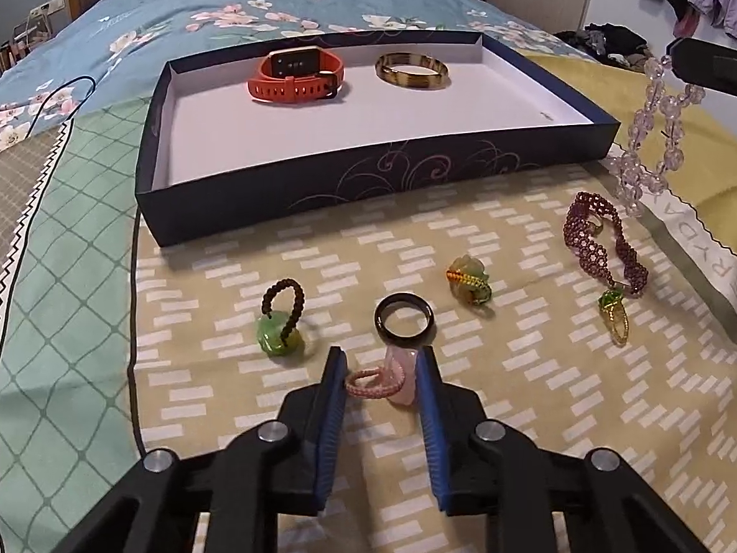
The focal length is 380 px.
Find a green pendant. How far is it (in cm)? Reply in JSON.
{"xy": [269, 326], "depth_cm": 12.9}
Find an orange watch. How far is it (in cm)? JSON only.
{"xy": [304, 67], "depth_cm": 27.3}
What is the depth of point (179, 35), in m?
0.489
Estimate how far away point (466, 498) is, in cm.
6.4
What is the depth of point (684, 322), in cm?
15.0
